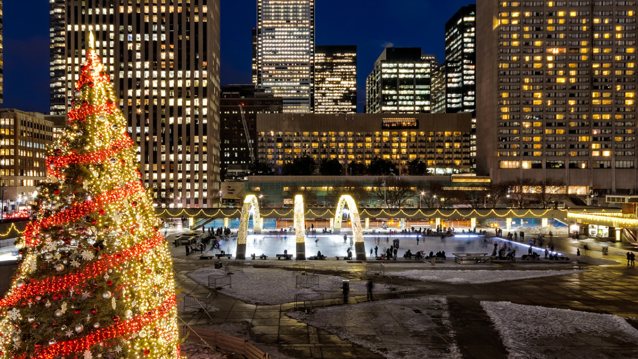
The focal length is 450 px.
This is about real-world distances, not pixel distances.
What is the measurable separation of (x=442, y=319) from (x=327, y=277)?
12.2m

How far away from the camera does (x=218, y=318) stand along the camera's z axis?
81.2 feet

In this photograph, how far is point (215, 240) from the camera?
5493cm

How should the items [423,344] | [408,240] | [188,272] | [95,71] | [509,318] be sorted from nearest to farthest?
1. [95,71]
2. [423,344]
3. [509,318]
4. [188,272]
5. [408,240]

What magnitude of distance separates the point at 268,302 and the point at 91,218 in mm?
19026

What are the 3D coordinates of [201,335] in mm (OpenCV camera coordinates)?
(-5381, 7068, 20206)

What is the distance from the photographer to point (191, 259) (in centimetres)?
4403

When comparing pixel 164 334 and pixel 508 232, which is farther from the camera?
pixel 508 232

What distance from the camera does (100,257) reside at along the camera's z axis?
1078 cm

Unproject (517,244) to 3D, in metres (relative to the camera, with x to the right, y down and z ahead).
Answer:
(24.16, 7.88, 58.00)

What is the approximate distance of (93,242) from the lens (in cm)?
1075

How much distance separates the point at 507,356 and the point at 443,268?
70.4 ft

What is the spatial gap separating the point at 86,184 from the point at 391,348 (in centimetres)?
1527

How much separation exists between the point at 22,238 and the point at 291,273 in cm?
2767

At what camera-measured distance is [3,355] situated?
10316mm

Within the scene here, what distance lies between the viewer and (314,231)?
66.2 m

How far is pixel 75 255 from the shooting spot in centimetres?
1057

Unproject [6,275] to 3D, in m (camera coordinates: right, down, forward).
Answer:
(-19.68, 6.07, 26.78)

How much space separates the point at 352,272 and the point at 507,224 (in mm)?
44003

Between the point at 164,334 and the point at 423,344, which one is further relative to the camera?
the point at 423,344

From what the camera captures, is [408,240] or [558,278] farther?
[408,240]

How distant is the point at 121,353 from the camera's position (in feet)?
36.1

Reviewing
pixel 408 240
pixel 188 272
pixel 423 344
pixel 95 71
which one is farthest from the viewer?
pixel 408 240
